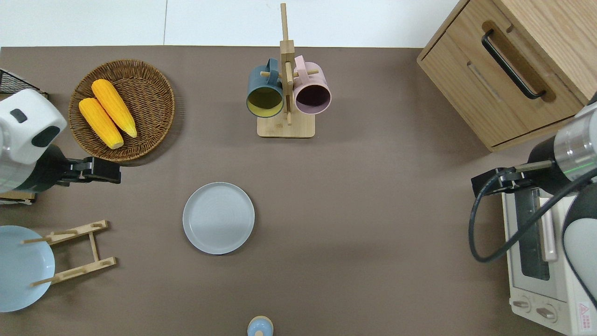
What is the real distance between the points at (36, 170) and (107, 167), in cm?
9.6
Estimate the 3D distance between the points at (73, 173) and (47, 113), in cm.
11.2
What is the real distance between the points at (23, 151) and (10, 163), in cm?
1.7
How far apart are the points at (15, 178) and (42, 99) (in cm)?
9.9
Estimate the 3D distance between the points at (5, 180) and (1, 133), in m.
0.056
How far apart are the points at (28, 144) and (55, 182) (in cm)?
8.7
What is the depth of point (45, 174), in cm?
42.4
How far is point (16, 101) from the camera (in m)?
0.386
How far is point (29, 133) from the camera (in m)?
0.374
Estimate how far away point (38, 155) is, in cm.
39.4
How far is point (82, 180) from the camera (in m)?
0.494
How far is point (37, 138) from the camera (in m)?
0.380
